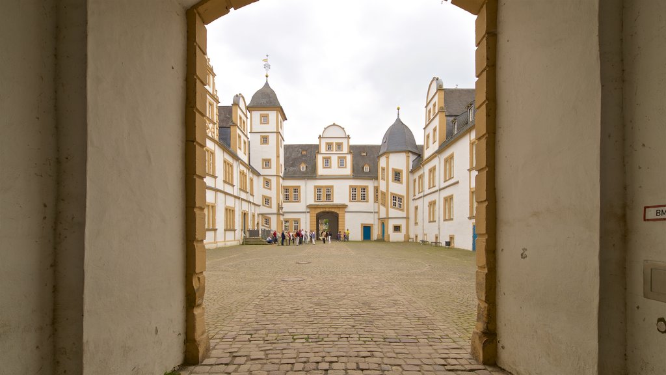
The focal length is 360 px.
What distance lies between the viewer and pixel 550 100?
307 cm

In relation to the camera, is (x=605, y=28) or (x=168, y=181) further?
(x=168, y=181)

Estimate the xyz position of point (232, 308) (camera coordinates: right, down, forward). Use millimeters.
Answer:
(-1815, 2191, 6559)

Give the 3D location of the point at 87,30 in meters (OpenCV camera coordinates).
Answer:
(-1.69, -1.08, 2.50)

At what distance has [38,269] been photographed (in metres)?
2.29

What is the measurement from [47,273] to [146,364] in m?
1.38

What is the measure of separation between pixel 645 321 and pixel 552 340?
0.87m

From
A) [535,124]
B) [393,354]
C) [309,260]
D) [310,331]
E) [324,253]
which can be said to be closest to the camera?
[535,124]

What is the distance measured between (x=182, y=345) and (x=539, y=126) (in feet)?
13.6

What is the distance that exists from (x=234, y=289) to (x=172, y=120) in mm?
5795

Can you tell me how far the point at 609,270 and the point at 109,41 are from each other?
3.95m

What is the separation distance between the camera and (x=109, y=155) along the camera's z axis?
8.93 ft

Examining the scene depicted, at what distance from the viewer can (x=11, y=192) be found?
2.10 meters

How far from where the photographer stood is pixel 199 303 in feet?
13.3

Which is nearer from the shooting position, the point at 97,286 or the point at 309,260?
the point at 97,286

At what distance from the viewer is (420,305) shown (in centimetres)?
675

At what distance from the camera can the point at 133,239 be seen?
118 inches

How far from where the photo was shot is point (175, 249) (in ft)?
12.3

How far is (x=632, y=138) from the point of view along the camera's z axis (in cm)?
235

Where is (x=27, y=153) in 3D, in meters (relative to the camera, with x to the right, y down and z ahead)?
(-1.86, -0.21, 2.21)

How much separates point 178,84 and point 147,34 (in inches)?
26.4

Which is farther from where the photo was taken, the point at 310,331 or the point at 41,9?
the point at 310,331

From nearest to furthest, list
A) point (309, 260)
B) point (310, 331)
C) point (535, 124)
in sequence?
point (535, 124) < point (310, 331) < point (309, 260)
